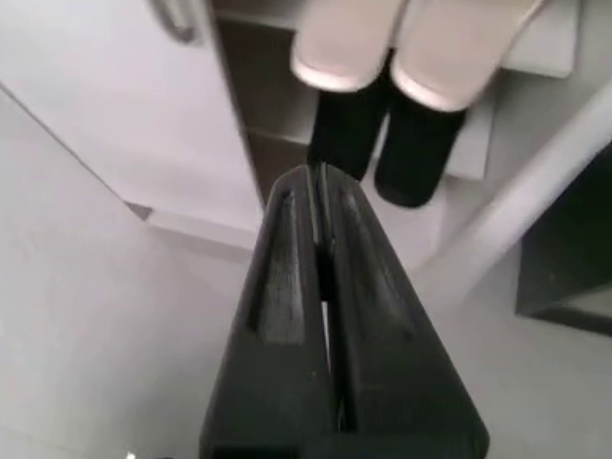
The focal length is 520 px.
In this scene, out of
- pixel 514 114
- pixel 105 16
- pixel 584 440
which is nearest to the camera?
pixel 105 16

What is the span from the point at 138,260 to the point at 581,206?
2.813ft

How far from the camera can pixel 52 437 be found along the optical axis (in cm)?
104.3

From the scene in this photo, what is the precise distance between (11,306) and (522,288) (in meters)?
1.080

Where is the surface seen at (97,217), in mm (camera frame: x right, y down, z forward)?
(-476, -28, 1148)

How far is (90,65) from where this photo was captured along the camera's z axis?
1.431ft

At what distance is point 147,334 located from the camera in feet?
3.537

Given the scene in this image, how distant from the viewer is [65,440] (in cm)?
104.0

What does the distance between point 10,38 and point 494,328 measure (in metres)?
0.955

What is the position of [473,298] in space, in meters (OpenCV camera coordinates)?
(0.334, 0.136, 1.057)

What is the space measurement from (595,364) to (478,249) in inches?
22.21

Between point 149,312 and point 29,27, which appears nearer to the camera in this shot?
point 29,27

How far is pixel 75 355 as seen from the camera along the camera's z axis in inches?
42.49

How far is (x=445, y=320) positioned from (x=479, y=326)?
0.068 m

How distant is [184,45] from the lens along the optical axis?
376 mm

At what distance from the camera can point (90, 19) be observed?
0.378 meters

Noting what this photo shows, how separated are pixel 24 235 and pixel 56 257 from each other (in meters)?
0.100

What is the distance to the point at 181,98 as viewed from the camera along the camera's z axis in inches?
18.08

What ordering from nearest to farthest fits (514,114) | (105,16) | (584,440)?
(105,16), (514,114), (584,440)

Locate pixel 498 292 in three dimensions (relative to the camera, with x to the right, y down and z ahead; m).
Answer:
(0.387, 0.124, 1.065)

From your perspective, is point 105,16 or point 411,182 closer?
point 105,16

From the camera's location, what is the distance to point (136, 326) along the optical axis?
1.084 meters
